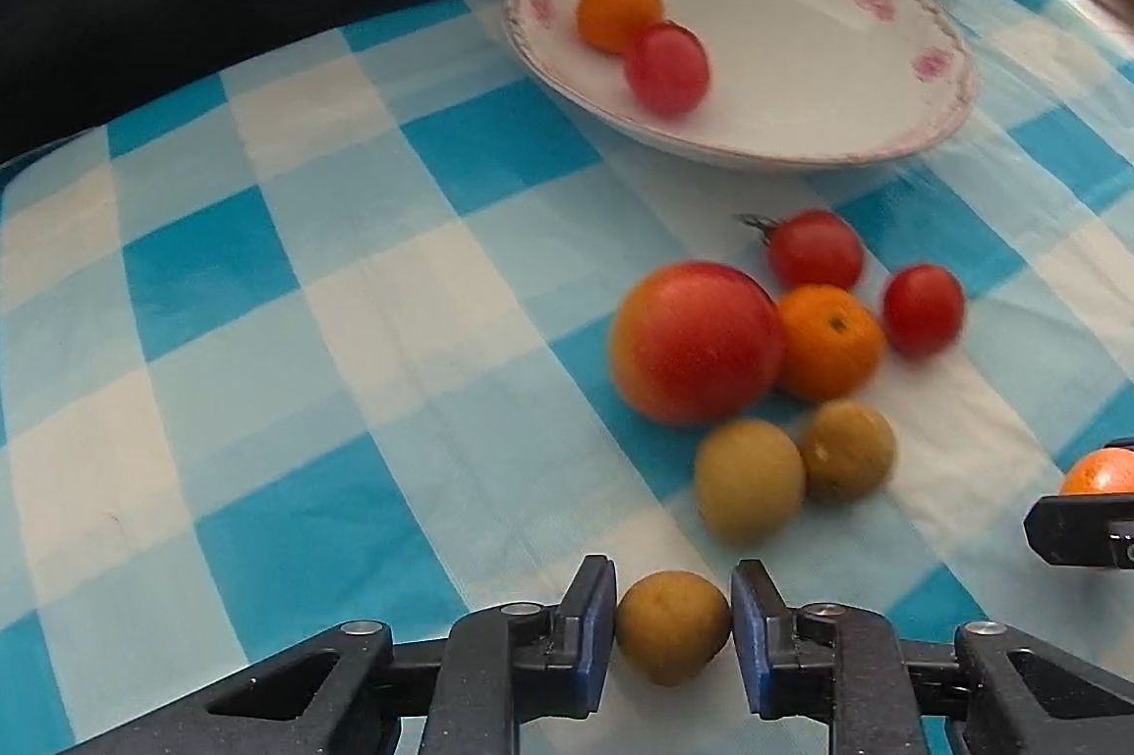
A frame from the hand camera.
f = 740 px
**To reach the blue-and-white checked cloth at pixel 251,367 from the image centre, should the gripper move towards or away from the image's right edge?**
Away from.

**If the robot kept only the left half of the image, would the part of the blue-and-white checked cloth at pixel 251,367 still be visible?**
Yes.

